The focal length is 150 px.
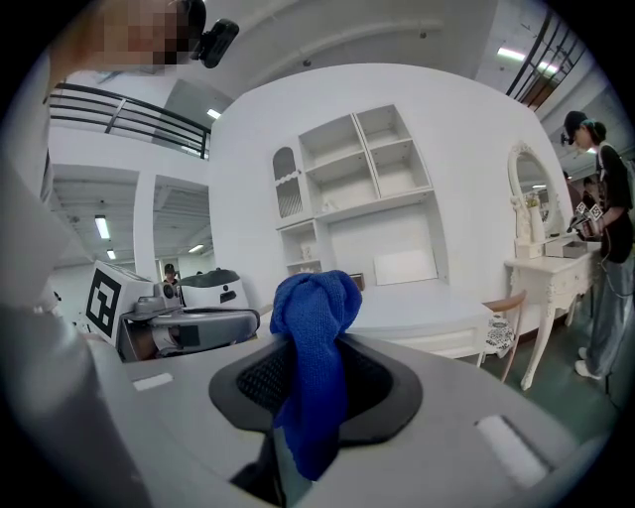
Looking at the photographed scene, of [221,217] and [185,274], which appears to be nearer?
[221,217]

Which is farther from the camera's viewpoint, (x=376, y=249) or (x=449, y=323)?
(x=376, y=249)

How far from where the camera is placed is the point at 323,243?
99.0 centimetres

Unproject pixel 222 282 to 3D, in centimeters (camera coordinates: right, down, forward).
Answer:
(-82.6, 20.8, 112.6)

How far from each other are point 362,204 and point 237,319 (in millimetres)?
828

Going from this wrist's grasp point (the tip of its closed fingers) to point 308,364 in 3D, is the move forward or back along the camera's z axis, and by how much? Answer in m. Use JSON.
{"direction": "back", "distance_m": 0.028}

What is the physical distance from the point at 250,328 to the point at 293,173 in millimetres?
1029

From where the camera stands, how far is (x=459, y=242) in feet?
2.016

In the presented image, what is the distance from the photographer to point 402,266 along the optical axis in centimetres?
93.5

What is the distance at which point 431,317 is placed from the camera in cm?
42.2

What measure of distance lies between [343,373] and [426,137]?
3.883 ft

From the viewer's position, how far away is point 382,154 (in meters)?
0.798

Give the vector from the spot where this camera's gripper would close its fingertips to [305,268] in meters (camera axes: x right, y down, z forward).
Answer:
(-0.096, 0.019, 0.881)

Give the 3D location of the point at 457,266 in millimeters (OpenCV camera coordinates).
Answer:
(725, 46, 627)

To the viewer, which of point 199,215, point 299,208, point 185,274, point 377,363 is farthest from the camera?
point 185,274

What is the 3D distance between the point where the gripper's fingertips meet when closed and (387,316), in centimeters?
51.7

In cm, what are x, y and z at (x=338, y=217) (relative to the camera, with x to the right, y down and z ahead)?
(12.6, -27.4, 100.5)

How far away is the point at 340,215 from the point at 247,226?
1038 millimetres

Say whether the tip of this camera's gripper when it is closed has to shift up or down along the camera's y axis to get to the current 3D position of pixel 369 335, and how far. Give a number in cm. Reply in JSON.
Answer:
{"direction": "down", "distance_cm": 21.9}

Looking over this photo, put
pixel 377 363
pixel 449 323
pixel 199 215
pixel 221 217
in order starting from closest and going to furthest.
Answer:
pixel 377 363, pixel 449 323, pixel 221 217, pixel 199 215

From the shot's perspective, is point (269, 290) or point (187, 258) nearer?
point (269, 290)

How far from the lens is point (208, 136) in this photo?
1.880m

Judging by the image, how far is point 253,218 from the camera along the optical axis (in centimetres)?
142.8

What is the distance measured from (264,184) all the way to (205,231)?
122.88 inches

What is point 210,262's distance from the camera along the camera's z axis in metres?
4.418

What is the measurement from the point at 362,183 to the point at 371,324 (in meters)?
0.954

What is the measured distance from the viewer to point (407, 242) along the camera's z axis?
3.048 feet
